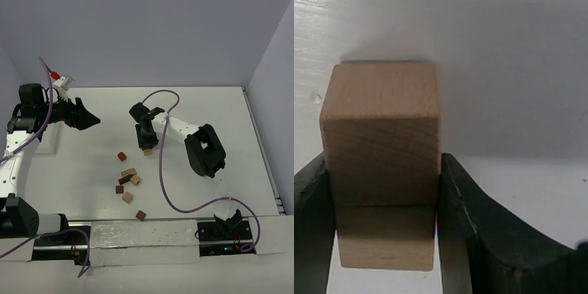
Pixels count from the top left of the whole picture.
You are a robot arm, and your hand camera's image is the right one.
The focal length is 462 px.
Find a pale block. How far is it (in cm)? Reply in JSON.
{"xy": [381, 142], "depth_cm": 11.7}
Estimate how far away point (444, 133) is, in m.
0.153
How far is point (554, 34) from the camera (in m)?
0.132
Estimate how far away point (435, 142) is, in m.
0.117
